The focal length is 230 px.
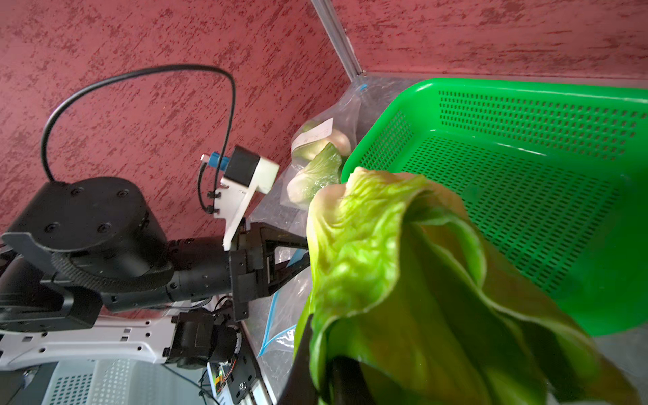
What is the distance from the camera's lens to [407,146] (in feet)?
1.60

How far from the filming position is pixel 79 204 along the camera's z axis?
15.5 cm

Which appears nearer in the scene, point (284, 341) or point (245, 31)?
point (284, 341)

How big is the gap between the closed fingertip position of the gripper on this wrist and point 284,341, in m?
0.42

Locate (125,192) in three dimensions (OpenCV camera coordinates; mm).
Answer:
(-144, -4, 168)

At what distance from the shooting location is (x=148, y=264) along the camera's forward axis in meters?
0.18

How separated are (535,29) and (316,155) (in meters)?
0.43

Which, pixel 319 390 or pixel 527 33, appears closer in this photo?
pixel 319 390

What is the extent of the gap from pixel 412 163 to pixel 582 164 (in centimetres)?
23.5

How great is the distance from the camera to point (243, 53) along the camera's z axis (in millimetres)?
585

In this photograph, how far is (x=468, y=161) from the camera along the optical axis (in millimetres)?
410

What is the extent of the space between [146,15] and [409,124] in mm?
574

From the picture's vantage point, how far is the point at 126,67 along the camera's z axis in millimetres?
470

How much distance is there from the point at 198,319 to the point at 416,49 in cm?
75.3

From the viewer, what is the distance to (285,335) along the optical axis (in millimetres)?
454

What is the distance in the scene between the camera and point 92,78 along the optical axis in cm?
44.8

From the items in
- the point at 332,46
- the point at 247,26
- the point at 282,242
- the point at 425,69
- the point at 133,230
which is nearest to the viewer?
the point at 133,230

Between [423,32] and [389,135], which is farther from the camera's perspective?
[423,32]

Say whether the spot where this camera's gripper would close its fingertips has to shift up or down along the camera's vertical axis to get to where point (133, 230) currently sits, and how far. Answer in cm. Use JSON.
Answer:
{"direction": "up", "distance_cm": 3.0}

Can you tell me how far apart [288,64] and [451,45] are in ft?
1.38

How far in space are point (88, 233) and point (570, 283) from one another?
47.5cm

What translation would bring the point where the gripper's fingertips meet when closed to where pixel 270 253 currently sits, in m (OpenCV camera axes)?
(-0.051, 0.002, 0.140)

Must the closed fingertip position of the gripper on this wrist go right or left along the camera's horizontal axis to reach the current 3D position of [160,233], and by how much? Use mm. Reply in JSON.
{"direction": "left", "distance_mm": 133}

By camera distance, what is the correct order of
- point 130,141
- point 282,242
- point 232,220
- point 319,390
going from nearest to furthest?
point 319,390 → point 232,220 → point 282,242 → point 130,141

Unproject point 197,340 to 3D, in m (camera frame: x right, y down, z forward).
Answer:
(-0.220, 0.239, 0.408)

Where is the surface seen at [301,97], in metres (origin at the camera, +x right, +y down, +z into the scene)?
(-0.057, -0.299, 0.724)

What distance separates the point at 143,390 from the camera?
1.922 ft
